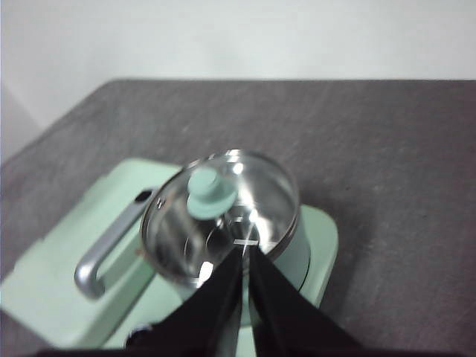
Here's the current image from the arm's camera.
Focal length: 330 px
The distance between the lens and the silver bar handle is 33.9 cm.
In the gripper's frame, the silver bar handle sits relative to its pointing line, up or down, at 15.3 cm down.
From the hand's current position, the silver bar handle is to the left.
